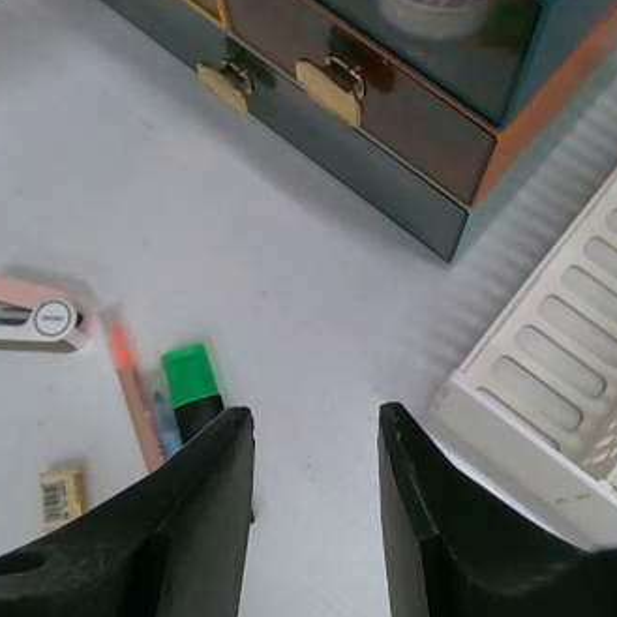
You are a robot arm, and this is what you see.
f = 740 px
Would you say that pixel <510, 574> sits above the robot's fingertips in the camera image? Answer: No.
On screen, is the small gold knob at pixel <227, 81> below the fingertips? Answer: No.
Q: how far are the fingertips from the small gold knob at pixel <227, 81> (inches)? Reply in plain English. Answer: Looks like 12.6 in.
